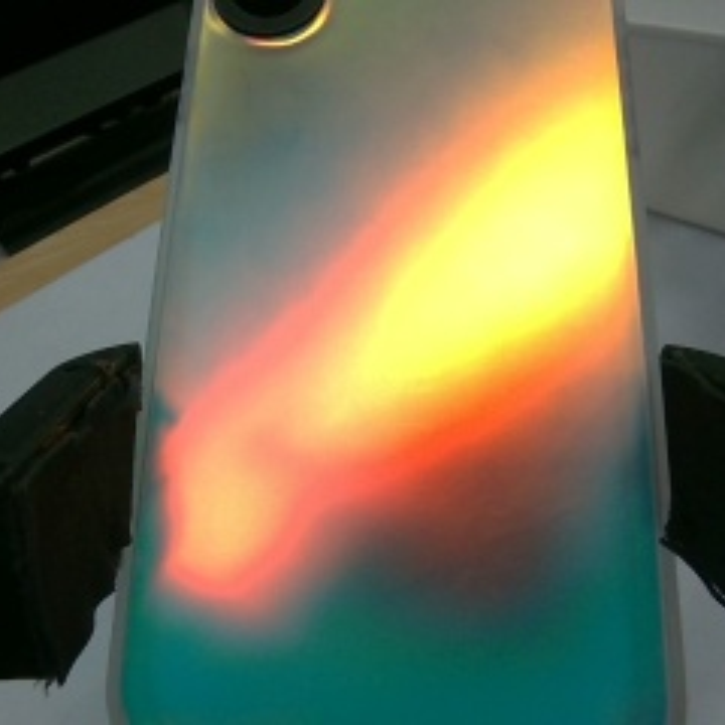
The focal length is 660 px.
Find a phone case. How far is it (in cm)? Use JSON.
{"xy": [394, 554], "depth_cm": 7.9}
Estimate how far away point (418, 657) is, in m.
0.076
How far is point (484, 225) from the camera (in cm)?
8.5
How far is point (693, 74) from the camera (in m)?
0.269
